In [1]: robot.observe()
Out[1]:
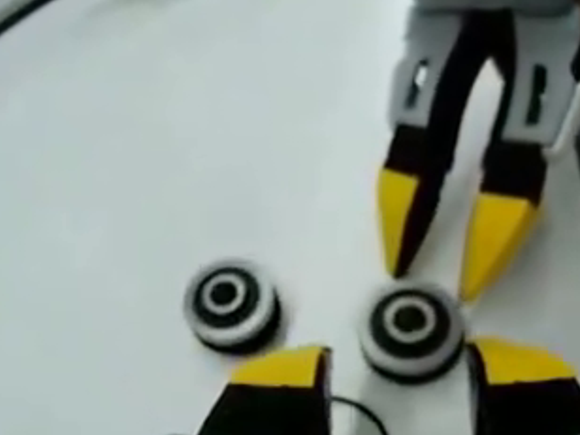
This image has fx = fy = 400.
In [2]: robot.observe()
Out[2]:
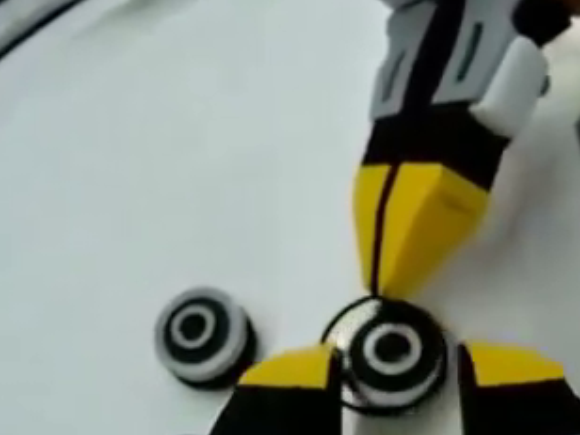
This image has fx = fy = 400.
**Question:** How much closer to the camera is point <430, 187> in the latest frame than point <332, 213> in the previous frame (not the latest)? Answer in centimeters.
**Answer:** 10.0

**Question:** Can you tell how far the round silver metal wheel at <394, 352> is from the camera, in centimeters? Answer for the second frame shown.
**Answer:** 13.0

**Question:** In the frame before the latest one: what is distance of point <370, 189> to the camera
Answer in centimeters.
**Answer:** 22.1

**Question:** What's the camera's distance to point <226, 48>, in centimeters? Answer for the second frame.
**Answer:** 39.1

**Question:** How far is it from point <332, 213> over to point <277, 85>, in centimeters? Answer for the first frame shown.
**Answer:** 14.9

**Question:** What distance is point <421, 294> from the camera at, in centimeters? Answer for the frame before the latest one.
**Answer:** 15.3

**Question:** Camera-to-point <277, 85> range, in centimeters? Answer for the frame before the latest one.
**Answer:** 31.5

